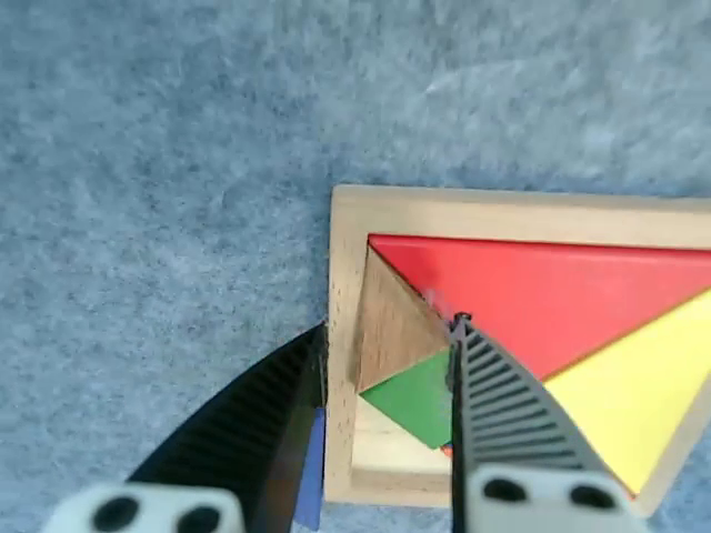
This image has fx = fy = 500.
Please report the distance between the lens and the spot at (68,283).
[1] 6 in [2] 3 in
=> [1] 6 in
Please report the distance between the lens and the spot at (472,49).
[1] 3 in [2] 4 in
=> [2] 4 in
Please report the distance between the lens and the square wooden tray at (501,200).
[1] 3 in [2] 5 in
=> [2] 5 in
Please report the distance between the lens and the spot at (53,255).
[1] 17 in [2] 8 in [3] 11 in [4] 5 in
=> [4] 5 in
